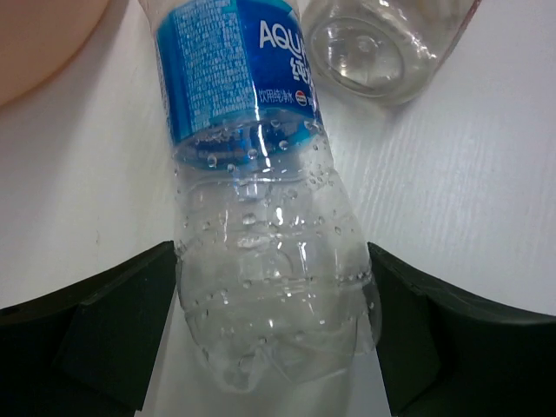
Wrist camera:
| the spot at pixel (81, 313) z-depth | 7.9 centimetres |
| the spot at pixel (76, 95) range from camera | 15.9 centimetres |
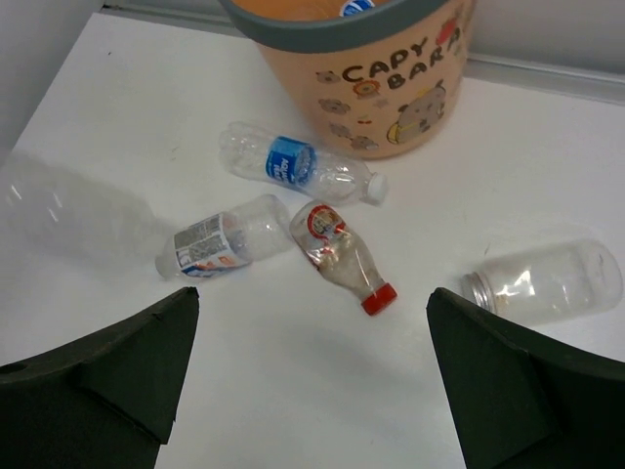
| the spot at pixel (346, 400) z-depth | 43.1 centimetres |
| the spot at pixel (119, 294) range from camera | 55.2 centimetres |
